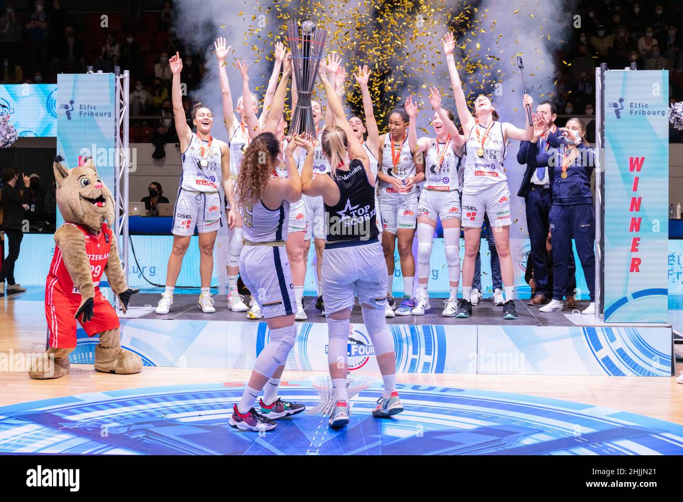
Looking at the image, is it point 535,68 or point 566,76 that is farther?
point 566,76

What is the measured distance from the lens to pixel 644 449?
3723mm

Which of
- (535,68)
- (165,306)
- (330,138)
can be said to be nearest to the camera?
(330,138)

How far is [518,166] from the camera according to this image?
873 centimetres

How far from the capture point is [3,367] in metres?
5.61

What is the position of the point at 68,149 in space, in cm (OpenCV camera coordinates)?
(-231, -86, 597)

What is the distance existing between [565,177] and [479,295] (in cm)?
139

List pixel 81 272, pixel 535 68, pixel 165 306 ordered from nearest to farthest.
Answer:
pixel 81 272, pixel 165 306, pixel 535 68

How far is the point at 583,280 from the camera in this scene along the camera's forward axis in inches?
343

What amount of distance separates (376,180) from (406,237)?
0.59 meters

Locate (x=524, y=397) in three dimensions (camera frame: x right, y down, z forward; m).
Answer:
(1.26, 1.01, 4.86)

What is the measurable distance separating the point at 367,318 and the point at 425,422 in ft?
2.35

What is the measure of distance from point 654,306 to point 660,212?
0.73 m

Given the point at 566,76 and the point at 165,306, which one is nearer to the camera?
the point at 165,306

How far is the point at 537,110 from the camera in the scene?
6.60m

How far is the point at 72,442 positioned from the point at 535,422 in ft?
8.72

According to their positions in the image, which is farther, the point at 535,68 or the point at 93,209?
the point at 535,68

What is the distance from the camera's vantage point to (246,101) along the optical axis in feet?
18.5

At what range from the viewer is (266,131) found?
4.32m

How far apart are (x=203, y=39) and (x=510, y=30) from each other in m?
4.72

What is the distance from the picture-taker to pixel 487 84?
29.6 feet

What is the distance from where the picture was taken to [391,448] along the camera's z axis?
3.71m

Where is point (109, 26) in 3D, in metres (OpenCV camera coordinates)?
(-4.14, -4.01, 12.59)
